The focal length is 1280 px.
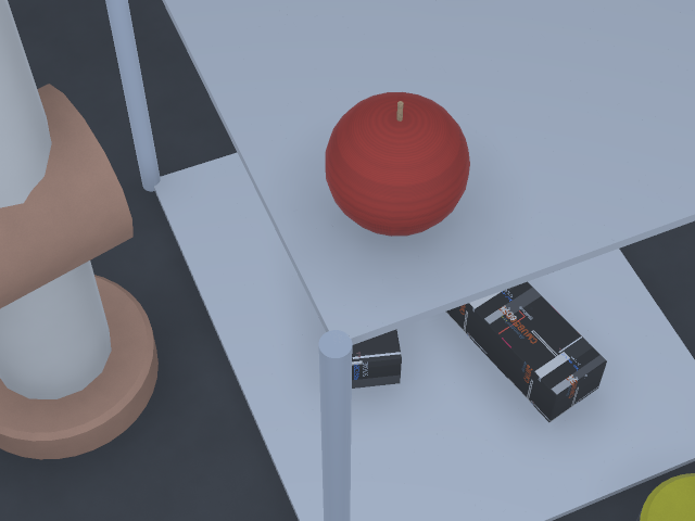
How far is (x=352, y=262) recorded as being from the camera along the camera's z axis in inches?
23.10

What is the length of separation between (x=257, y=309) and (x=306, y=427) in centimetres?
10.5

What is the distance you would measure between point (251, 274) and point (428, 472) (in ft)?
0.69

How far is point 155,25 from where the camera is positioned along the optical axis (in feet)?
3.72

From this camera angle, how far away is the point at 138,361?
35.09 inches

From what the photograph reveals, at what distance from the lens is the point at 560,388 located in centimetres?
86.9

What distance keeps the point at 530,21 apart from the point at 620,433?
0.34m

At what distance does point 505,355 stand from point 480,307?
0.04 meters

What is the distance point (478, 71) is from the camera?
2.158ft

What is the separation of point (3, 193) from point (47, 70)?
41.9cm

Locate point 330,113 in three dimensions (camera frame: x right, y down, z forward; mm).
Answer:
(-8, -74, 640)

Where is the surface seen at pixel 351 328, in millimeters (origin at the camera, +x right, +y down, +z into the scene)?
(2, 30, 566)

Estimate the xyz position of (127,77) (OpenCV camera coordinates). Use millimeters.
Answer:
(-157, -131, 919)

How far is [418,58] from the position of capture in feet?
2.17

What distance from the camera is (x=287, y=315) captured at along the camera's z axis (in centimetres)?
94.9

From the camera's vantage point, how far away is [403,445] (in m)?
0.89

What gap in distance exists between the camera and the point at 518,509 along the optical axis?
858mm
